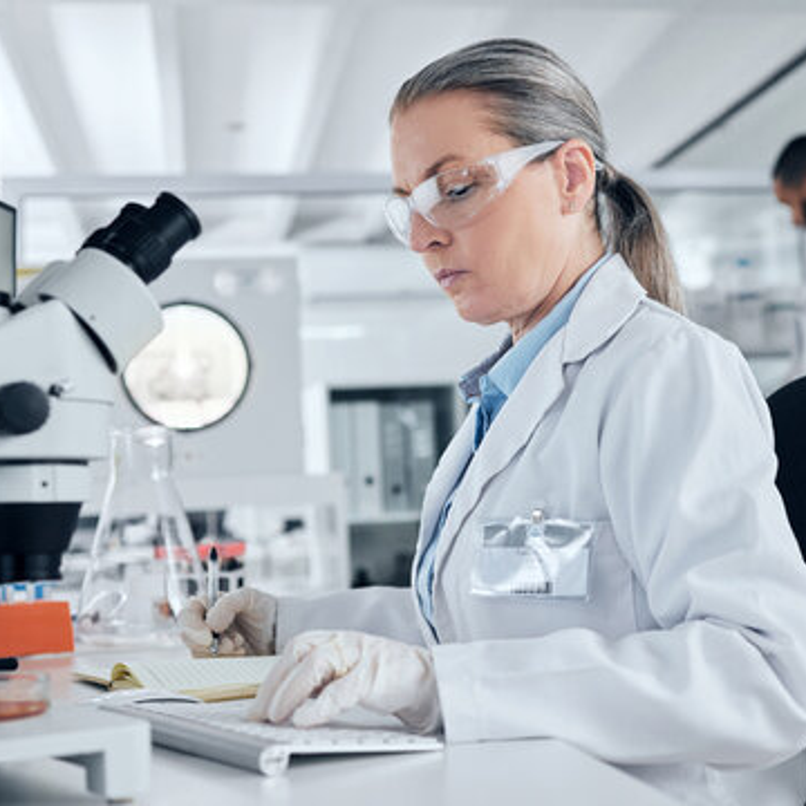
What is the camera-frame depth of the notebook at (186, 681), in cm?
103.7
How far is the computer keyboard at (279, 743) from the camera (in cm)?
75.0
